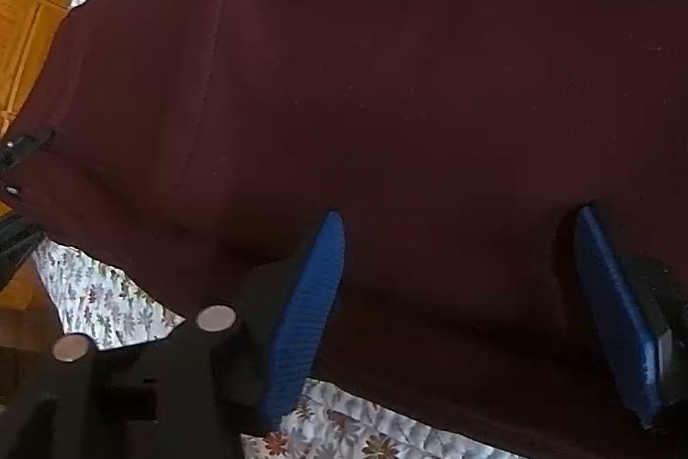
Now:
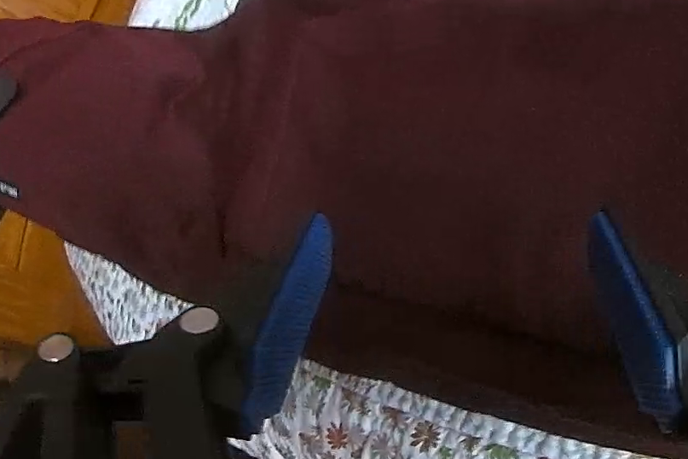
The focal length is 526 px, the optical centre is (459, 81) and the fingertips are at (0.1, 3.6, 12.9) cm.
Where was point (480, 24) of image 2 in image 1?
out of view
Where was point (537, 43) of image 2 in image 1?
out of view
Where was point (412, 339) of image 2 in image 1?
[366, 334]
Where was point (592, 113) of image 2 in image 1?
[612, 34]
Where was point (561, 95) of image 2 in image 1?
[567, 10]
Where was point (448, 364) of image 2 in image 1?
[409, 367]
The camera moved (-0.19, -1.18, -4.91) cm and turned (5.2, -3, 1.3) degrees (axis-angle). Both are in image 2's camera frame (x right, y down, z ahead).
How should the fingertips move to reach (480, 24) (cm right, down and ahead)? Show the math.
Same point in image 1: out of view, so can't triangulate
Depth by eye ≈ 20.1 cm
Right of the camera = (x - centre x) * depth / focal length = (480 - 459) * 20.1 / 526 = 0.8 cm
Down from the camera = (y - centre y) * depth / focal length = (24 - 81) * 20.1 / 526 = -2.2 cm
From the fingertips = (right, down, depth) - fingertips = (0.8, -2.2, 20.1) - (0.1, 3.6, 12.9) = (0.7, -5.8, 7.2) cm
Between the fingers? no
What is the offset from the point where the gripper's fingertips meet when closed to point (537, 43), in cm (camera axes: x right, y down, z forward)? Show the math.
Same point in image 1: out of view, so can't triangulate
Depth by eye ≈ 18.1 cm
Right of the camera = (x - centre x) * depth / focal length = (537 - 459) * 18.1 / 526 = 2.7 cm
Down from the camera = (y - centre y) * depth / focal length = (43 - 81) * 18.1 / 526 = -1.3 cm
From the fingertips = (right, down, depth) - fingertips = (2.7, -1.3, 18.1) - (0.1, 3.6, 12.9) = (2.6, -4.9, 5.2) cm
Between the fingers? no
